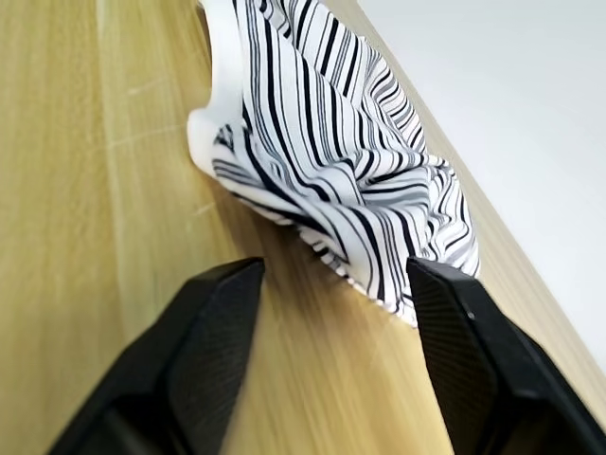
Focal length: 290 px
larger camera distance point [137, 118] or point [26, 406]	point [137, 118]
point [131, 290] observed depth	0.086 m
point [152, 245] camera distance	0.096 m
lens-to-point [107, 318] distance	0.080 m
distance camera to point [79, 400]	0.071 m
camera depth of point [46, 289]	0.078 m
